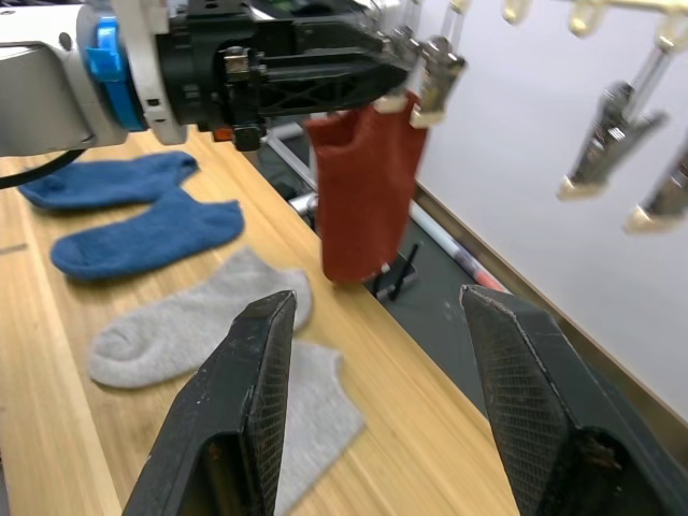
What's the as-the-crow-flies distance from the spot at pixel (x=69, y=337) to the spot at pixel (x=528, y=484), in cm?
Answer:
36.9 cm
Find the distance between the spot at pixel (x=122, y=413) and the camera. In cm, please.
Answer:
29.9 cm
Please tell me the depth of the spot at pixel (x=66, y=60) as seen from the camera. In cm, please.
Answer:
17.5 cm
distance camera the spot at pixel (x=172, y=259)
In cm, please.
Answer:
41.3 cm
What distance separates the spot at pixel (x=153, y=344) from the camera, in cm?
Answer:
33.8 cm
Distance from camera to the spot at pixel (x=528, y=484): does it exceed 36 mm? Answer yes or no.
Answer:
Yes
